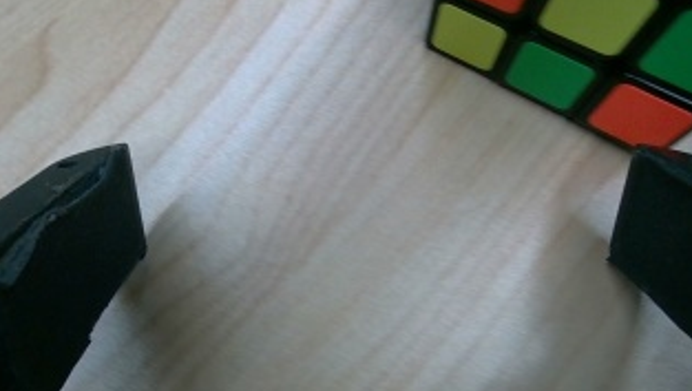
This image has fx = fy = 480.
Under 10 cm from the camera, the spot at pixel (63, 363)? Yes.
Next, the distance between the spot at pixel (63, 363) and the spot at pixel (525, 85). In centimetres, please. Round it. About 10 cm.
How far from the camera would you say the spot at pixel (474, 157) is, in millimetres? About 102 mm.
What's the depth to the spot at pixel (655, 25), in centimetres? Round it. About 8 cm.
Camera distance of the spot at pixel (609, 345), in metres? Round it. About 0.09 m.
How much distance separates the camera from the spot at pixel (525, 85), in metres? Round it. About 0.10 m.
